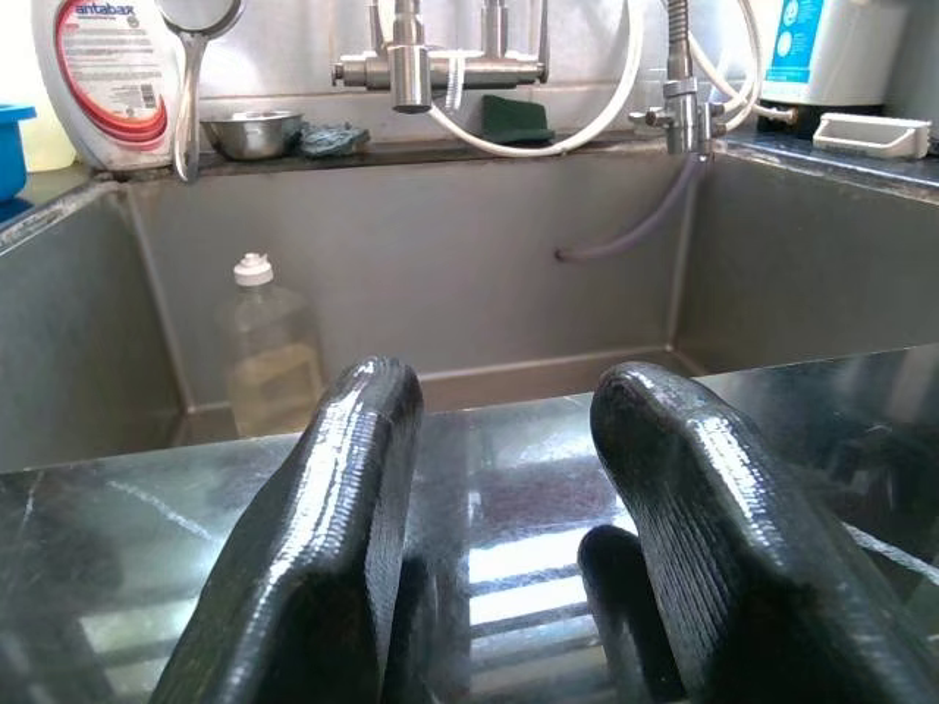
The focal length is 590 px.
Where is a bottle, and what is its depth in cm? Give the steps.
Position in the image: (275, 380)
Edges: (228, 349), (312, 335)
Size in pixels = √((312 − 228)² + (349 − 335)²) = 85 px
Real size ≈ 6.9 cm
Distance from the camera = focal length × real size ÷ size in pixels = 590 × 6.9 ÷ 85 = 47.9 cm
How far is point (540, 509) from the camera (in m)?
0.112
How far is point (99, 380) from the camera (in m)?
0.387
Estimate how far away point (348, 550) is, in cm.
5.9
